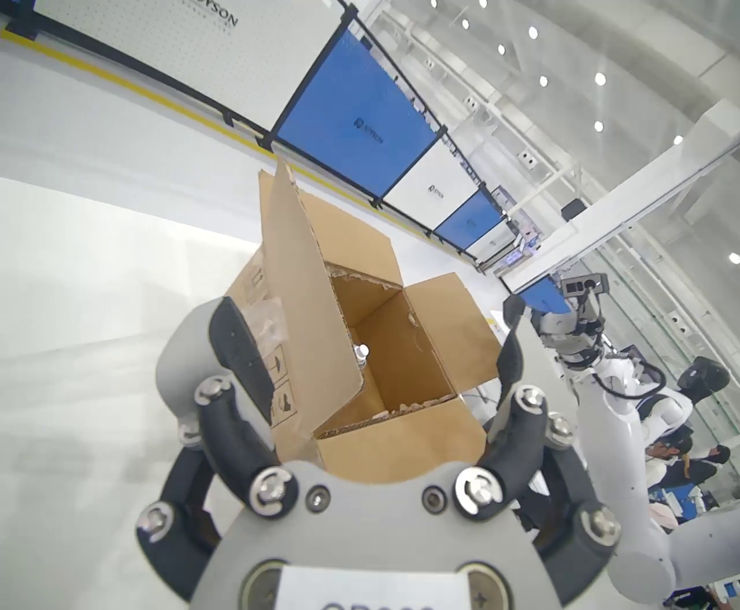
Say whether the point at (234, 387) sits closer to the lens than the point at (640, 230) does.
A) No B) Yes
B
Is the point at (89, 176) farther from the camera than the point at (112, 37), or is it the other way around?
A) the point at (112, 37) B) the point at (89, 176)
A
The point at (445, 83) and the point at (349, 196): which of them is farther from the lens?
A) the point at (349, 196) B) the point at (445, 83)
B
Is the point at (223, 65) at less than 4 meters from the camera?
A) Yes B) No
A
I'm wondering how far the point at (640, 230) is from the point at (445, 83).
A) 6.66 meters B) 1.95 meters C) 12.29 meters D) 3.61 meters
A
